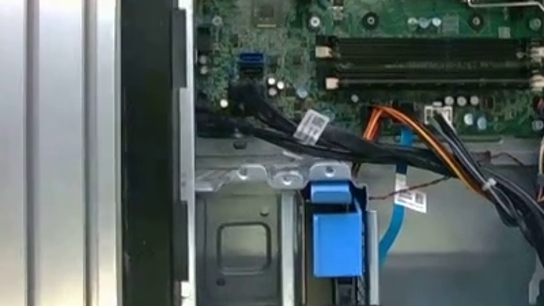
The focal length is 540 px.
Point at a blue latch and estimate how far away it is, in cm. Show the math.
Position in the image: (339, 230)
Edges: (336, 181), (339, 276)
Size in pixels = sqrt((339 - 336)**2 + (276 - 181)**2) = 95 px
Real size ~ 4.0 cm
Distance from the camera = focal length * real size / size in pixels = 540 * 4.0 / 95 = 22.7 cm
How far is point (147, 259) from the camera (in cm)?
20.5
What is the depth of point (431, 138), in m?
0.324
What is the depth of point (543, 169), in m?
0.366
